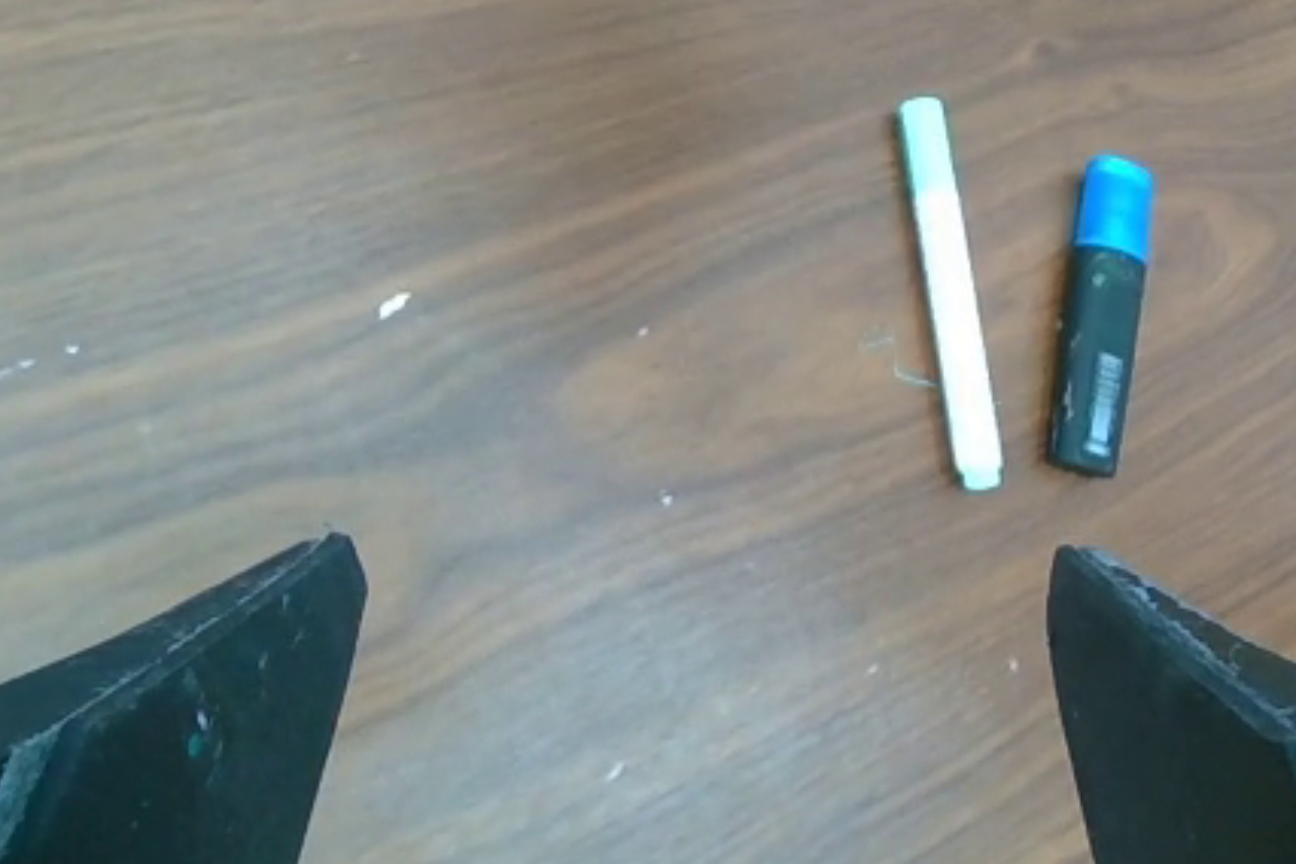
Work out how long the black marker at 1114,214 is. Answer in mm. Answer in a sentence. The longest side of the black marker at 1114,214 is approximately 106 millimeters.
In this picture, how far from the camera is the black marker at 1114,214 (mm)? Tell me briefly. The depth at the black marker at 1114,214 is 389 millimeters.
I'd like to know the width of the black marker at 1114,214. Answer in mm. Answer in a sentence. The width across the black marker at 1114,214 works out to 26 millimeters.
